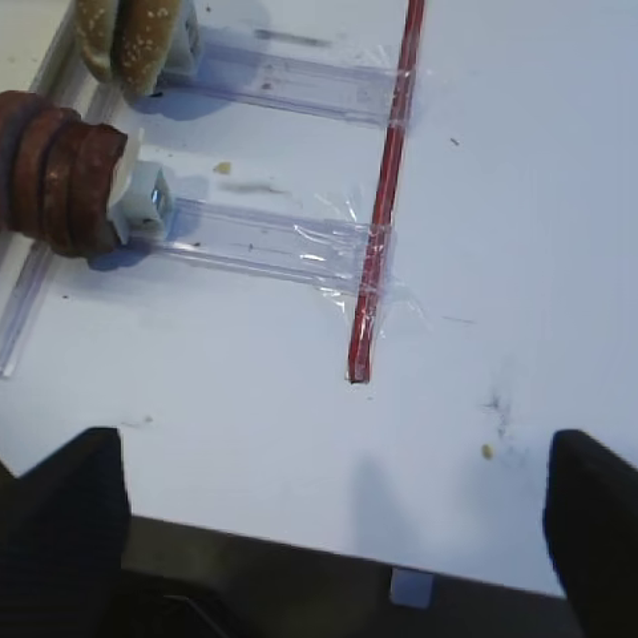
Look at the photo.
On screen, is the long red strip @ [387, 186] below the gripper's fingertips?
No.
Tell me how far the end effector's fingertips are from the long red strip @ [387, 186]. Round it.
Around 0.26 meters to the long red strip @ [387, 186].
